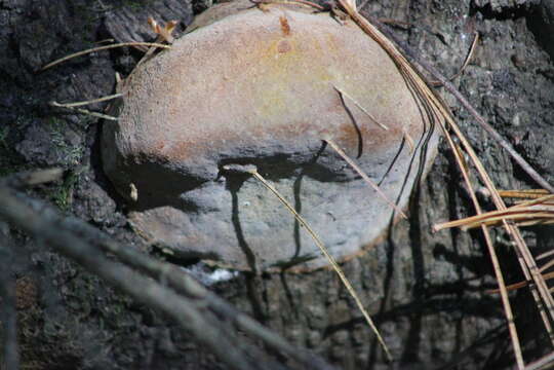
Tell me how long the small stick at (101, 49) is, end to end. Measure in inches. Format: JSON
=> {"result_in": 1.5}
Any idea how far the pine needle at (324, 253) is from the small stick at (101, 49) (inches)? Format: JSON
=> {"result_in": 3.4}
